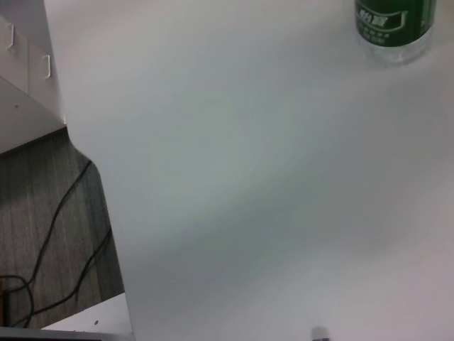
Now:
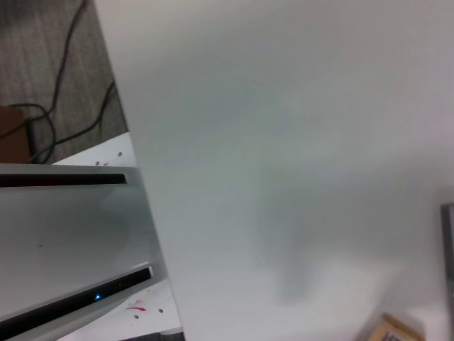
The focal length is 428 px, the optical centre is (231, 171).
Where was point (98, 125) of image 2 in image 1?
[75, 295]
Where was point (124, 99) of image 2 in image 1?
[121, 272]
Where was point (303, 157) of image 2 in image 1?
[246, 309]
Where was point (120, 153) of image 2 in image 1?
[96, 322]
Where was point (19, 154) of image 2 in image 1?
out of view
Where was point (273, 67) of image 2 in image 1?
[225, 248]
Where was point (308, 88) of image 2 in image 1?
[247, 261]
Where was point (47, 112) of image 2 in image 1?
[27, 283]
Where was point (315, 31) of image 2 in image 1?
[250, 225]
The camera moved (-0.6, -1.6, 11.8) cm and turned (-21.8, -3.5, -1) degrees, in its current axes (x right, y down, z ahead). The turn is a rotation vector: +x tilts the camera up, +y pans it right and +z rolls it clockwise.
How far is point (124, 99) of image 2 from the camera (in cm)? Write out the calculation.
Match in image 1: (121, 272)
Lens distortion: small
With the camera's turn undone = (121, 272) rotated by (21.8, 3.5, 1) degrees = (150, 105)
Disparity in x = 150 − 124 = 26 px
Pixels from centre = 150 − 231 = -81 px
Depth = (focal length × move right − pixels from centre × move ahead) ÷ disparity = (428 × (-0.6) − (-81) × 11.8) ÷ 26 = (-256.8 − (-955.8)) ÷ 26 = 699 ÷ 26 = 26.9 cm
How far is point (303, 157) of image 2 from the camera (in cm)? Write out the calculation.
Match in image 1: (246, 309)
Lens distortion: small
With the camera's turn undone = (246, 309) rotated by (21.8, 3.5, 1) degrees = (270, 142)
Disparity in x = 270 − 303 = -33 px
Pixels from centre = 270 − 231 = 39 px
Depth = (focal length × move right − pixels from centre × move ahead) ÷ disparity = (428 × (-0.6) − 39 × 11.8) ÷ (-33) = (-256.8 − 460.2) ÷ (-33) = -717 ÷ (-33) = 21.7 cm
